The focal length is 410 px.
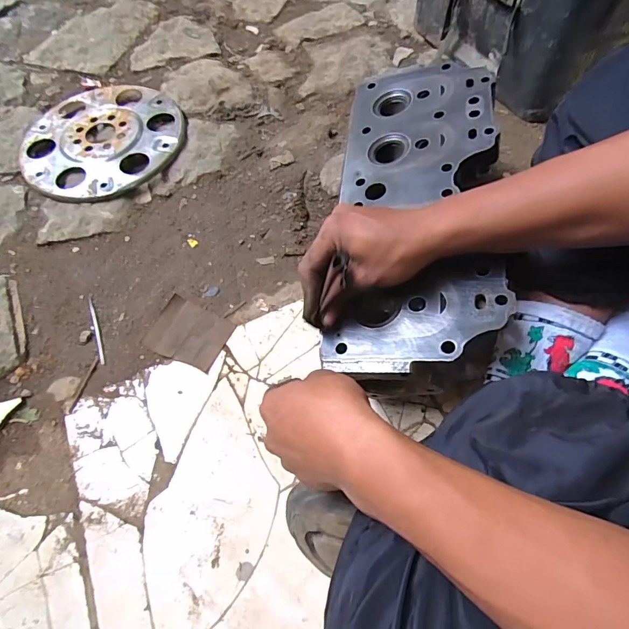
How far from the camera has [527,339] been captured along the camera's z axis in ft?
1.358

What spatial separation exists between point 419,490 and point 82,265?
1.792ft

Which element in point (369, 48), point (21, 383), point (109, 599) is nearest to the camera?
point (109, 599)

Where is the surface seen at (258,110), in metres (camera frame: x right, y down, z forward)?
(-0.098, -0.358, 0.718)

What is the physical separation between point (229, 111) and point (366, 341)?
0.539m

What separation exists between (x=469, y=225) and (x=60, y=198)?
0.593 meters

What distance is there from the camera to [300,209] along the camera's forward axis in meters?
0.615

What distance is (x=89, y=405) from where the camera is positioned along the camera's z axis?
48.4cm

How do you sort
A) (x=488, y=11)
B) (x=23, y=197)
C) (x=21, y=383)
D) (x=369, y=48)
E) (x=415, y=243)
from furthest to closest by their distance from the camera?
(x=369, y=48)
(x=488, y=11)
(x=23, y=197)
(x=21, y=383)
(x=415, y=243)

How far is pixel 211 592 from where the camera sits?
0.391 meters

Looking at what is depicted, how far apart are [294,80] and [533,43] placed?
1.296 ft

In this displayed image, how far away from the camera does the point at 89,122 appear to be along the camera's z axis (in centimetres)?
67.4

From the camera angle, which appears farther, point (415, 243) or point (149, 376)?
point (149, 376)

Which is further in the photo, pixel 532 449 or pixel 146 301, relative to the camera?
pixel 146 301

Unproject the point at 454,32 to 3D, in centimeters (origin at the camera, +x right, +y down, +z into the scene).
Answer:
(25.7, -51.7, 74.8)

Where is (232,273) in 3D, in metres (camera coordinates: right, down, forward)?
(-0.114, -0.057, 0.566)

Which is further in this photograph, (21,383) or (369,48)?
(369,48)

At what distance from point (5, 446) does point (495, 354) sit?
21.86 inches

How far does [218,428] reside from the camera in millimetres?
465

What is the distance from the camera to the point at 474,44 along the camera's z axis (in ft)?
2.410

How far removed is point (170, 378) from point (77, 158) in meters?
0.401

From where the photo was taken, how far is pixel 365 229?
1.137ft

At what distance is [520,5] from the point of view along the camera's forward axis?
609 mm
